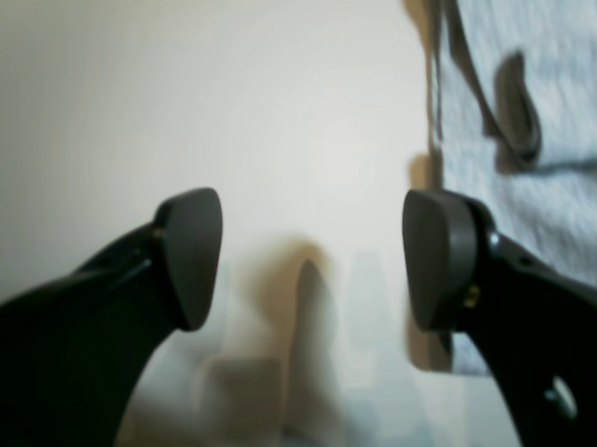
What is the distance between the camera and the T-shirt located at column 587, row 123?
roughly 12.9 cm
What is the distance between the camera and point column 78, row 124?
roughly 23.7 cm
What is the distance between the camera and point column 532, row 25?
roughly 14.4 cm
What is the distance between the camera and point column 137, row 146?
roughly 21.8 cm
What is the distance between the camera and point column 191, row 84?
roughly 20.9 cm
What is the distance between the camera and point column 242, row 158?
roughly 18.8 cm
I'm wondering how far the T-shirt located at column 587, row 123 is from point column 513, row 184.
roughly 3.7 cm
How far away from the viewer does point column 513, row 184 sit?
roughly 13.7 cm
